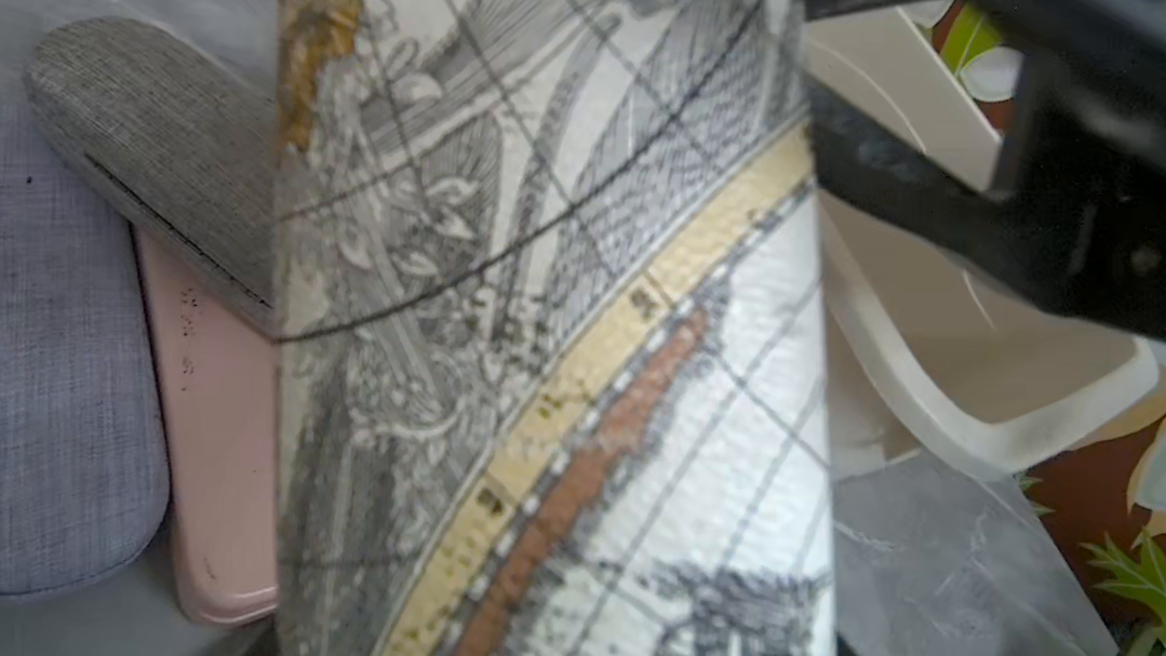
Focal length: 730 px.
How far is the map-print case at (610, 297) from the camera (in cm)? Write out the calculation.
Actual size ≈ 5.6 cm
Edges: (276, 301), (820, 295)
Apparent size = √((820 - 276)² + (301 - 295)²) = 544 px
Depth = focal length × actual size / apparent size = 730 × 5.6 / 544 = 7.5 cm
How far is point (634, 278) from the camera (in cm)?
6.9
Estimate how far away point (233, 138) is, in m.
0.258
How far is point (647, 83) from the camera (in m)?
0.071
